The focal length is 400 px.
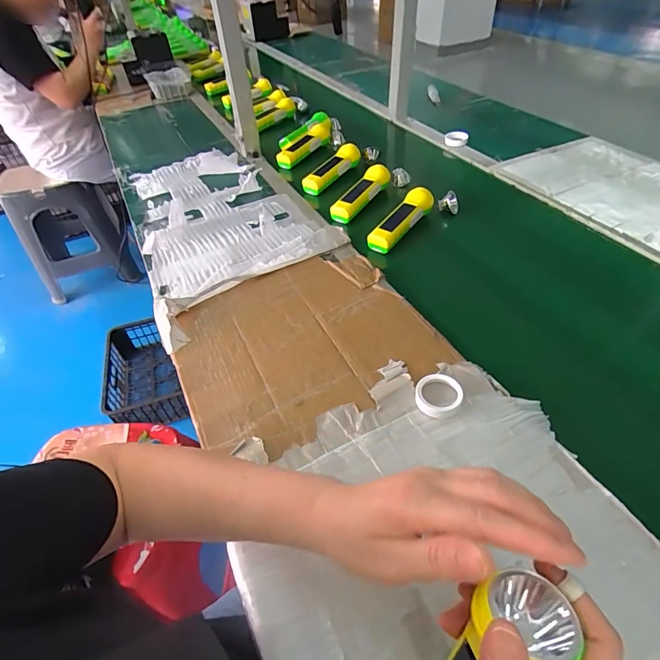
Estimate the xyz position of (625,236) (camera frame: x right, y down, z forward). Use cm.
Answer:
(45.3, -14.2, 61.9)

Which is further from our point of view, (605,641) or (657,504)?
(657,504)

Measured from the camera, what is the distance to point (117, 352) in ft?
4.296

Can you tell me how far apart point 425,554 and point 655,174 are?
810 millimetres

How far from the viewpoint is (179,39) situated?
1221mm

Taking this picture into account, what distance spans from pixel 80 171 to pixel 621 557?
1456mm

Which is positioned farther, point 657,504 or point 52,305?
point 52,305

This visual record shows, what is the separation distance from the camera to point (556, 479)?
0.401 m

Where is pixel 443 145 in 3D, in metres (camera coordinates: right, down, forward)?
(0.248, -0.404, 0.885)

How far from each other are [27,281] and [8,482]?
154.0cm

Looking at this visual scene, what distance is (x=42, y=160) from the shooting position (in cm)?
110.7

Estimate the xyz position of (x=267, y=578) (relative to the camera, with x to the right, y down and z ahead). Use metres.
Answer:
(-0.055, 0.220, 0.359)

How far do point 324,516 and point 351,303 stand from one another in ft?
1.214

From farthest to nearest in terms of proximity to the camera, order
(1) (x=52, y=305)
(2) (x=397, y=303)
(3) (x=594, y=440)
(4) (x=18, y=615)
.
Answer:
(1) (x=52, y=305) → (3) (x=594, y=440) → (2) (x=397, y=303) → (4) (x=18, y=615)

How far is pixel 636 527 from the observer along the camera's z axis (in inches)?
14.44

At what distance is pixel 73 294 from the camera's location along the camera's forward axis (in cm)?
151.7

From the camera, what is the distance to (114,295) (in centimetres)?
158.8

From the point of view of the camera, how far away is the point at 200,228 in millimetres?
747

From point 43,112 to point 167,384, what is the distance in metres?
0.825

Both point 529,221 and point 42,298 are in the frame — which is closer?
point 529,221

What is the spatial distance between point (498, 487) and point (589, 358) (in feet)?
2.031

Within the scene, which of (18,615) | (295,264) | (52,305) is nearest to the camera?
(18,615)

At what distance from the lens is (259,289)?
2.067 feet
